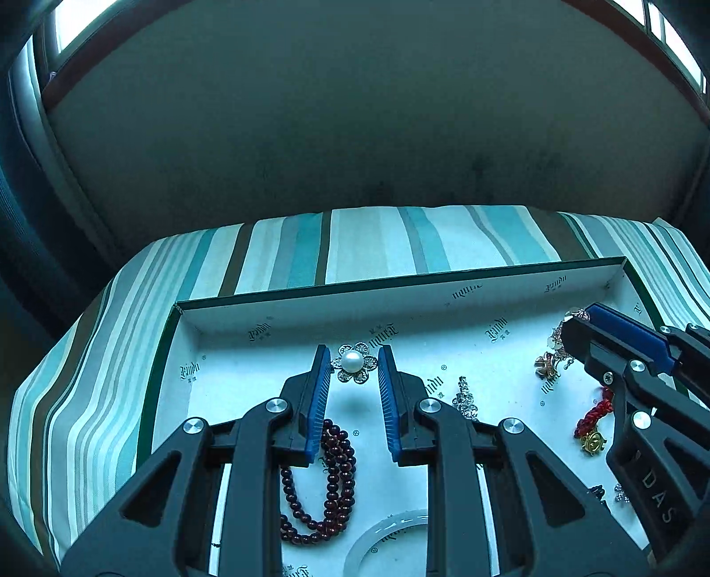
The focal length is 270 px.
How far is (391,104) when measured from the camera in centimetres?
35.7

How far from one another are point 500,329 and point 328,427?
4.48 inches

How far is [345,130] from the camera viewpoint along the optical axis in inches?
15.48

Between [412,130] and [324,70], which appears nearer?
[324,70]

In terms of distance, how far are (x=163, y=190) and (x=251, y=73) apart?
30.2 centimetres

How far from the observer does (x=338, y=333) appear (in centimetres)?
15.6

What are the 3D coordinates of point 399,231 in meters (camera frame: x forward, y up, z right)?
(0.218, 0.045, 0.036)

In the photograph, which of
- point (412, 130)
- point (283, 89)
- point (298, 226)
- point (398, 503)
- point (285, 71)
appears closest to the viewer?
point (398, 503)

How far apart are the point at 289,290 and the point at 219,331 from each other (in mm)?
59

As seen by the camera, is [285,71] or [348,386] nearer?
[348,386]

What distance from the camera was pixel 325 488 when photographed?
0.104 m

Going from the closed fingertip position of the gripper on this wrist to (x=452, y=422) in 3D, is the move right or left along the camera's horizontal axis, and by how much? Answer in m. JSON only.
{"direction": "right", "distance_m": 0.028}

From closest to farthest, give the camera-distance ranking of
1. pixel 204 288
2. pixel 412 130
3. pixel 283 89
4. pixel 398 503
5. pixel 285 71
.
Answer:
pixel 398 503 < pixel 204 288 < pixel 285 71 < pixel 283 89 < pixel 412 130

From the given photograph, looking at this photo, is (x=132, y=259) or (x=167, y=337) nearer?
(x=167, y=337)

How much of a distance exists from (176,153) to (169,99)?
0.111 metres

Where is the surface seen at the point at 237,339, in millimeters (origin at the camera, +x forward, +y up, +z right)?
(158, -33, -74)

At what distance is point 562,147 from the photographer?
1.264 feet

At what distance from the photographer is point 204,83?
29.2 cm

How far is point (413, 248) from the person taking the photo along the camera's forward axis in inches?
7.88

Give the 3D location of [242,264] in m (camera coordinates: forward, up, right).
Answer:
(0.232, 0.021, -0.103)

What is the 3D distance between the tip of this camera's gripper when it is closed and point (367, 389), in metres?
0.021

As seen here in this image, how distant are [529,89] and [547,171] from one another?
196 mm

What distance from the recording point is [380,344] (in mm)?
151

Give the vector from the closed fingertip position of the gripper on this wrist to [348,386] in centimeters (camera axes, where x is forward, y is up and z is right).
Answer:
(0.7, -1.8, -0.3)

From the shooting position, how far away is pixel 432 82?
0.325 metres

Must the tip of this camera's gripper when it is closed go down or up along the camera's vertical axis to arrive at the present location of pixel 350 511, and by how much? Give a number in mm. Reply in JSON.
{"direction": "down", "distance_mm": 67}

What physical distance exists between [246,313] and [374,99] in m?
0.381
